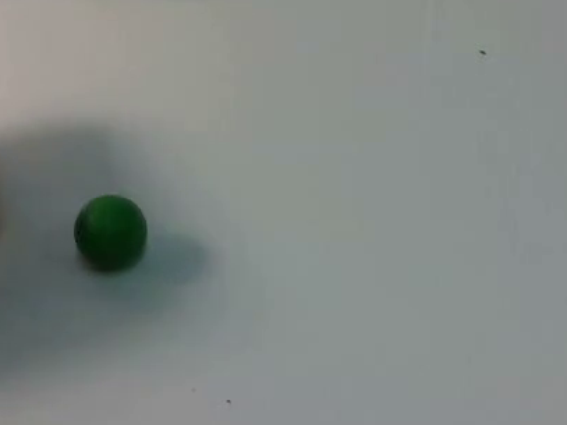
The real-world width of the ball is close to 0.04 metres.
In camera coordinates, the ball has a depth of 0.51 metres.
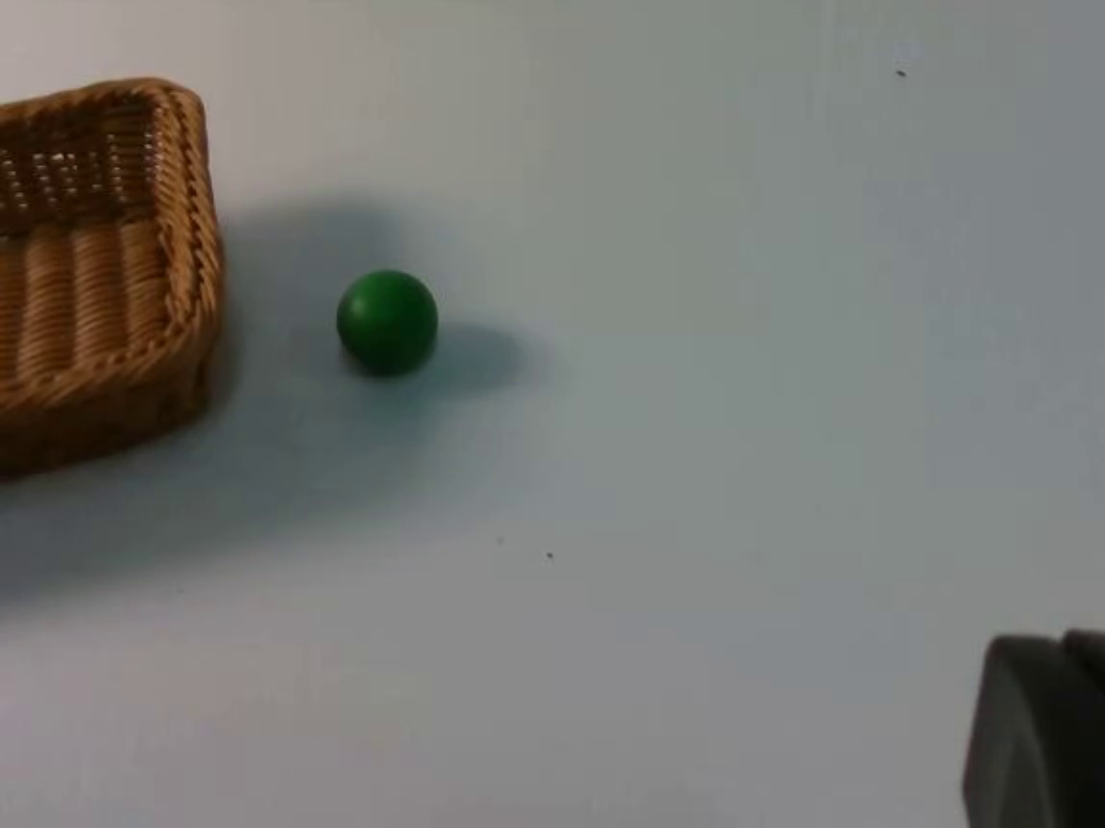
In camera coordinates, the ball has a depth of 0.51 metres.
